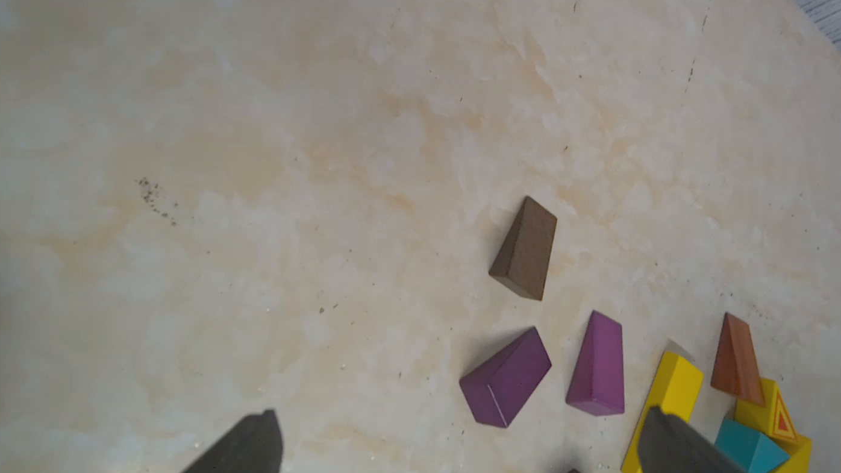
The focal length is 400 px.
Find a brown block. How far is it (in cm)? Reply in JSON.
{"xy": [525, 252], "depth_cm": 26.3}
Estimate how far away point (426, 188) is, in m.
0.26
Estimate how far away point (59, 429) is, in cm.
18.4
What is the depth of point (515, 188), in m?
0.28
